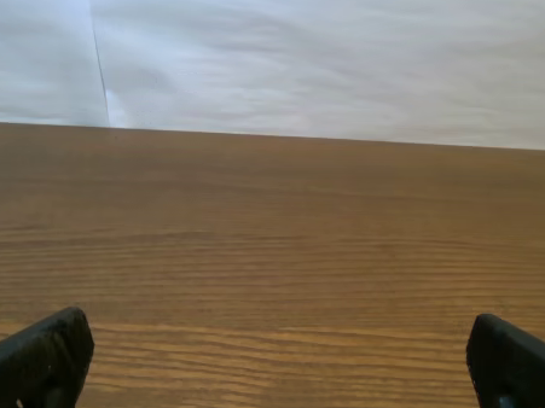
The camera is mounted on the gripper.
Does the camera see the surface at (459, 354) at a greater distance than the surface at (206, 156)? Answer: no
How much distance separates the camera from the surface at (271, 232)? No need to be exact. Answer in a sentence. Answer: It's 42 cm away.
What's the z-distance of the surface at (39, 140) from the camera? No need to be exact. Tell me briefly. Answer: Approximately 57 cm.
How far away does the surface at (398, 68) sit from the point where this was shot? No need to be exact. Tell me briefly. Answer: Somewhere near 58 cm.
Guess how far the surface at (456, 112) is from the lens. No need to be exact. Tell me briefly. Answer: Around 62 cm.
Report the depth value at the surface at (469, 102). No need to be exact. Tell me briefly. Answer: Looks like 61 cm.
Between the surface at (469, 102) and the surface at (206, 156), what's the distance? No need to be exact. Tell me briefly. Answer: Straight line: 41 cm.
